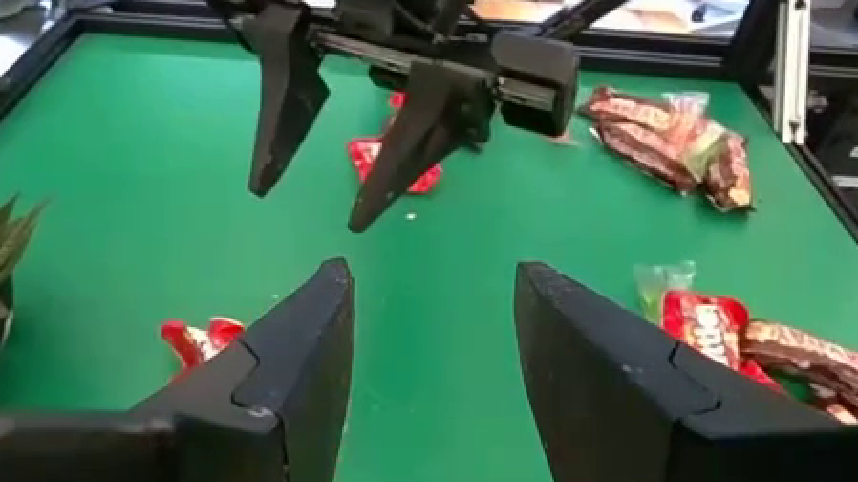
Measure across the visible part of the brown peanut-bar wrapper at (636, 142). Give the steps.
Physical span ≈ 9.4 cm
Edge pixels: (603, 122), (697, 181)
Span in the image = √((697 - 603)² + (181 - 122)²) = 111 px
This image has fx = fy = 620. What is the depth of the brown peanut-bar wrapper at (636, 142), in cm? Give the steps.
Distance from the camera = focal length · physical span / span in the image = 620 · 9.4 / 111 = 52.5 cm
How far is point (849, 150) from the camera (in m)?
0.672
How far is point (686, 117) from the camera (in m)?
0.525
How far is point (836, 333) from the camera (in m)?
0.403
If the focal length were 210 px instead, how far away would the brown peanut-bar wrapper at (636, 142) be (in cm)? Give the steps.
Distance from the camera = focal length · physical span / span in the image = 210 · 9.4 / 111 = 17.8 cm
